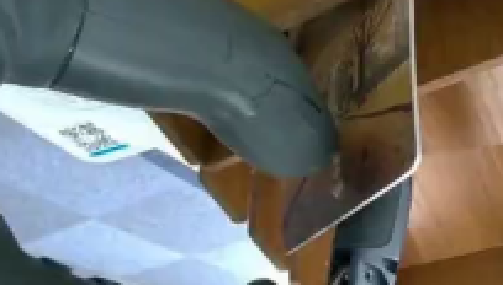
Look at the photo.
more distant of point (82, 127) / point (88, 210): point (88, 210)
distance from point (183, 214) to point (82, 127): 6.6 feet
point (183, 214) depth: 7.3 feet
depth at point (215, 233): 7.7 feet
